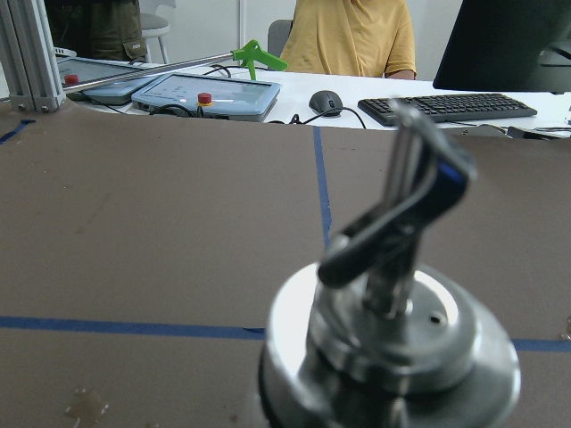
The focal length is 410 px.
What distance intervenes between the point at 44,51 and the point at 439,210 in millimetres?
613

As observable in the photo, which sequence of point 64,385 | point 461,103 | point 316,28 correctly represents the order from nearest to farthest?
1. point 64,385
2. point 461,103
3. point 316,28

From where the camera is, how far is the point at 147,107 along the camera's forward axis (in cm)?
90.0

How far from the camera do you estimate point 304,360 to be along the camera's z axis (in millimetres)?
95

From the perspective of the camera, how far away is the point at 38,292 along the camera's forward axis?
1.008ft

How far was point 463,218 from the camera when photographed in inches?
17.16

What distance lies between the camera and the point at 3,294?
0.995 feet

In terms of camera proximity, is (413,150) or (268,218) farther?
(268,218)

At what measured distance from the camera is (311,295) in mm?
110

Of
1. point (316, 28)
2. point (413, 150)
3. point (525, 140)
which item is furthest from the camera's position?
point (316, 28)

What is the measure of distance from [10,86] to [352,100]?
2.467 ft

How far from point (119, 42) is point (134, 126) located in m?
1.106

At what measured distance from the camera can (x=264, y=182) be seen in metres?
0.472

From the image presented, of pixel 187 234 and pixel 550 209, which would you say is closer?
pixel 187 234

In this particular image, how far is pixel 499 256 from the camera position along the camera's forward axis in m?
0.384

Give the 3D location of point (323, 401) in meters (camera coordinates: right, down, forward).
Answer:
(0.008, 0.041, 0.088)

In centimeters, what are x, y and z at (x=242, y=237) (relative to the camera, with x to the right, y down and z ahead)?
(-4.1, 2.3, 38.1)

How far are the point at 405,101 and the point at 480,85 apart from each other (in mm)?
331

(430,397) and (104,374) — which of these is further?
(104,374)

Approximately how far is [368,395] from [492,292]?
297 millimetres

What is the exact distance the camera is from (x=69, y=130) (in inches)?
21.77

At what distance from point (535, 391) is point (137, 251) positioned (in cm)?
31.4

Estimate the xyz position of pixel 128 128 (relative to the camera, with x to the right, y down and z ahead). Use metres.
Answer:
(-0.219, -0.116, 0.569)
